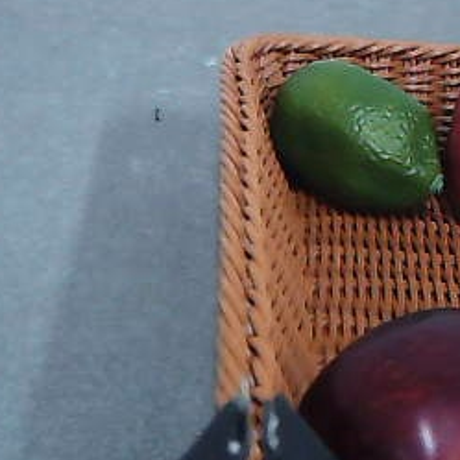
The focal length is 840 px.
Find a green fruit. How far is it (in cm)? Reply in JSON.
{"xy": [353, 139], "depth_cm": 34.6}
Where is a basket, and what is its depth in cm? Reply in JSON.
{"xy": [311, 274], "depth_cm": 33.4}
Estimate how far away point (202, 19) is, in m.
0.60
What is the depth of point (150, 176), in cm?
41.0
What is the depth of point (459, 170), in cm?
35.3
